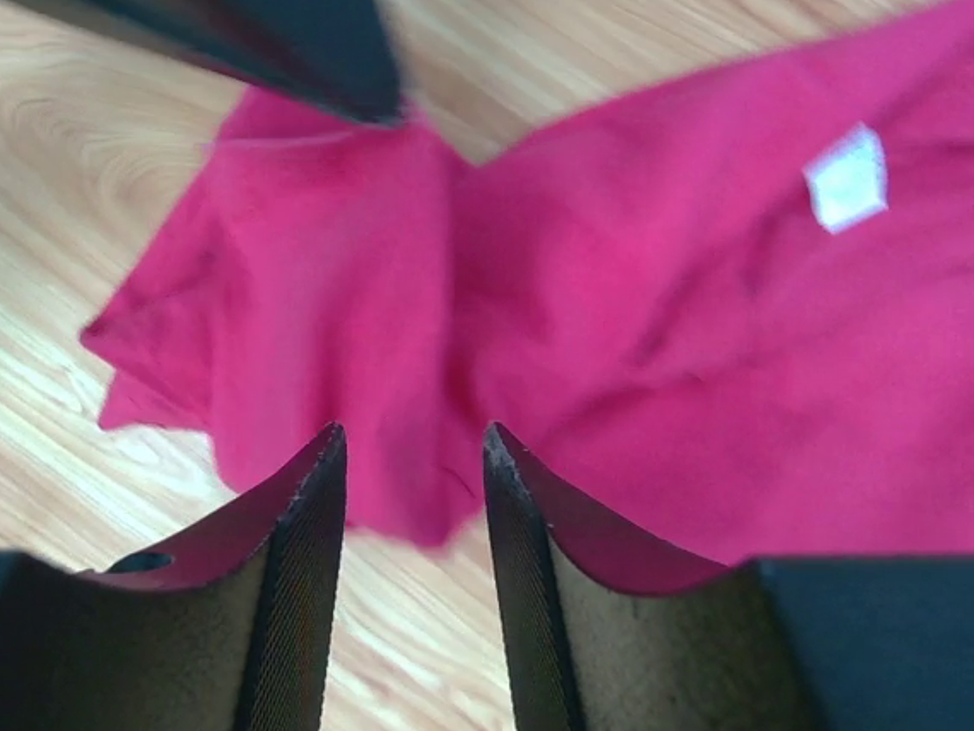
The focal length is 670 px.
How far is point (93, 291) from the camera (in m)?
0.26
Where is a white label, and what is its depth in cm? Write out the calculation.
Location: (846, 176)
Opposite edges: (811, 198), (884, 161)
Span in pixels = √((884 - 811)² + (198 - 161)²) = 82 px
Actual span ≈ 2.9 cm
Depth = focal length × actual span / span in pixels = 670 × 2.9 / 82 = 23.7 cm
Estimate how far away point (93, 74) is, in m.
0.26
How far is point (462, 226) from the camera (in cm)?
22.0
